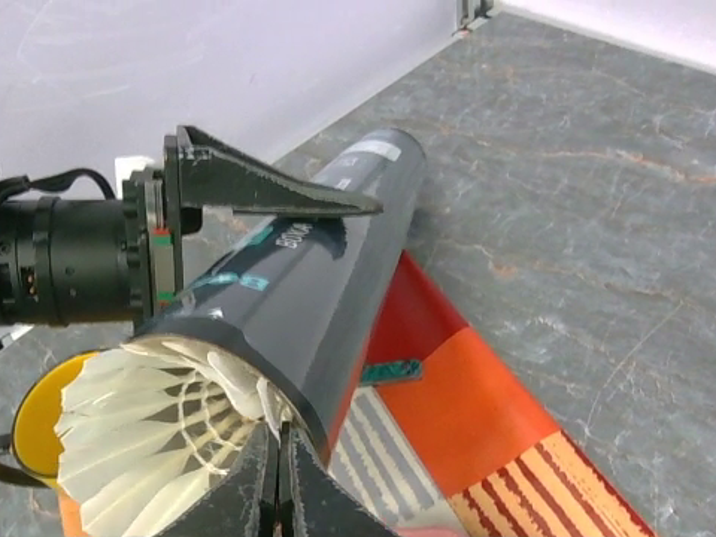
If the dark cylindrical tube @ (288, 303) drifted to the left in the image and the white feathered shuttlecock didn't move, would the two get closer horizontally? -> yes
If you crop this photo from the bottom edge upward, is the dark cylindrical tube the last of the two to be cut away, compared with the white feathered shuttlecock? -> yes
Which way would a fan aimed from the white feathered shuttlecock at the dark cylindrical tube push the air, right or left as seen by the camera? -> right
